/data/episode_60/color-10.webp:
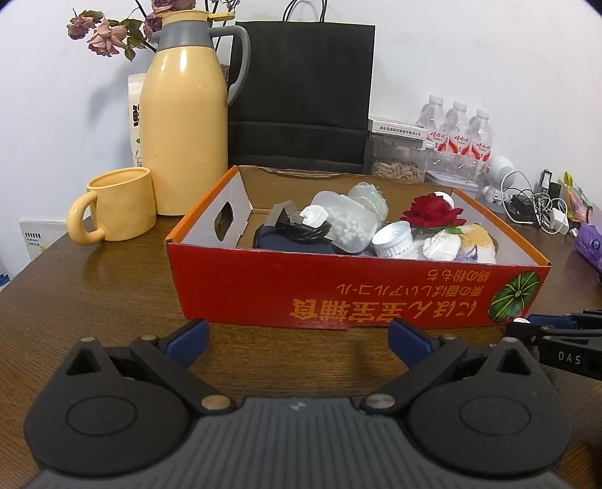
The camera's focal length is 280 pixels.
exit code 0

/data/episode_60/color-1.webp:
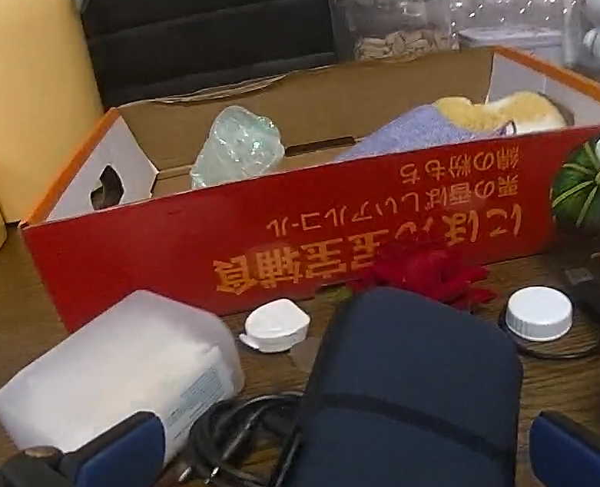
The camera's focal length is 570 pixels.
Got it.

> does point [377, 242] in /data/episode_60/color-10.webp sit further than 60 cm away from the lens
no
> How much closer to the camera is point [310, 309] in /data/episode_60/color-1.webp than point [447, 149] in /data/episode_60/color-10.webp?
24.1 cm
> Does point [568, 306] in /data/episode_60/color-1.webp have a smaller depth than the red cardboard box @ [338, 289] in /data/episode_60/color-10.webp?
no
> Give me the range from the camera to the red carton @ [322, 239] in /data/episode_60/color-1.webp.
27.0 cm
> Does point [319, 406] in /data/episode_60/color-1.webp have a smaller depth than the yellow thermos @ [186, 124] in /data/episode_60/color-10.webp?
yes
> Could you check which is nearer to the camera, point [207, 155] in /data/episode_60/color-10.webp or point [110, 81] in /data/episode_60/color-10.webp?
point [207, 155] in /data/episode_60/color-10.webp
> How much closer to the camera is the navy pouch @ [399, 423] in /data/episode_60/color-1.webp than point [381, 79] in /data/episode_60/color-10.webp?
35.0 cm
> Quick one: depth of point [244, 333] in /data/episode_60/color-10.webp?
20.7 cm
